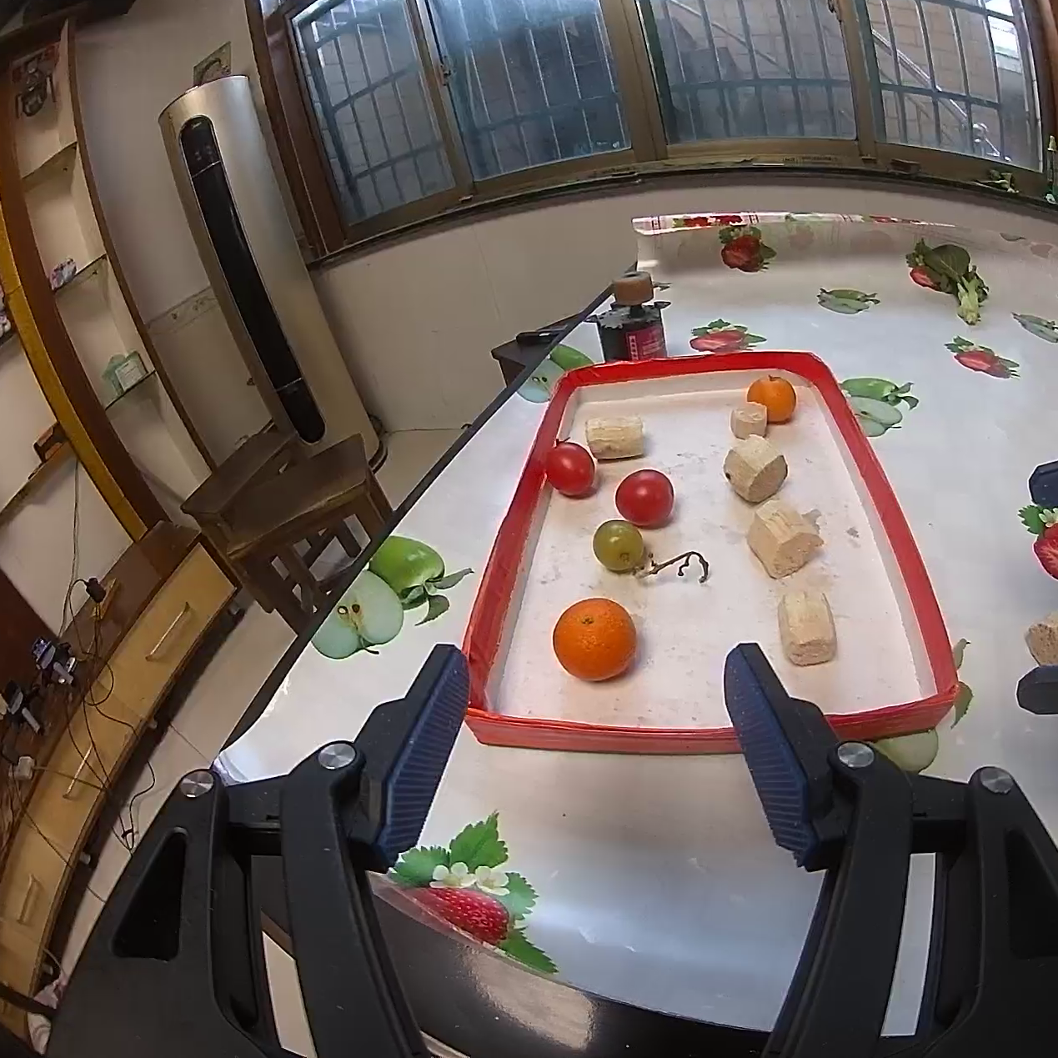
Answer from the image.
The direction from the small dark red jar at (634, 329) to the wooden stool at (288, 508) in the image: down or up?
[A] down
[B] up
A
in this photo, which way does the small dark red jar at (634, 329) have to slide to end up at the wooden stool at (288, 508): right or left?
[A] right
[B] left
B
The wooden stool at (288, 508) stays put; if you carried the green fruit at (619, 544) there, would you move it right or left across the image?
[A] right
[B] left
B
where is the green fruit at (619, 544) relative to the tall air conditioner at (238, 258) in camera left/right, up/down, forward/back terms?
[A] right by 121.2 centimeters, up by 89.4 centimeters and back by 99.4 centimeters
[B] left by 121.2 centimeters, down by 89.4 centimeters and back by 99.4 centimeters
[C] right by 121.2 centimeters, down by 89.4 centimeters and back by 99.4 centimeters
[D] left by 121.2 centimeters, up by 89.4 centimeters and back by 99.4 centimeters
C
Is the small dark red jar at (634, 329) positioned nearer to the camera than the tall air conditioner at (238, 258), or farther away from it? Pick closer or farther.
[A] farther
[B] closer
B
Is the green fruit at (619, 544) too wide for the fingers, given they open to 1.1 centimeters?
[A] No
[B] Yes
B
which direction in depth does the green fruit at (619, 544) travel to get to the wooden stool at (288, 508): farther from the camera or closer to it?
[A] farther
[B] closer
A
